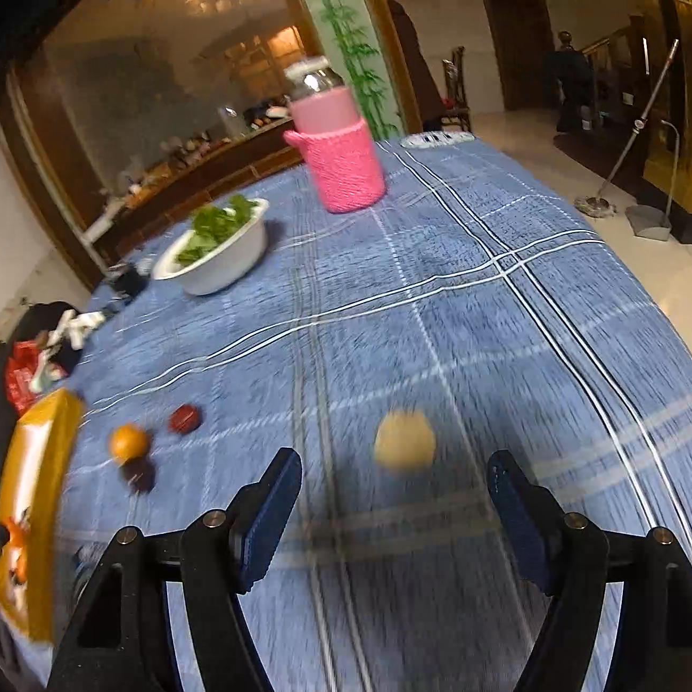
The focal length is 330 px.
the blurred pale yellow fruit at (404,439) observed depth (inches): 5.6
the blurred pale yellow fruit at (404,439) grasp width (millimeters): 28
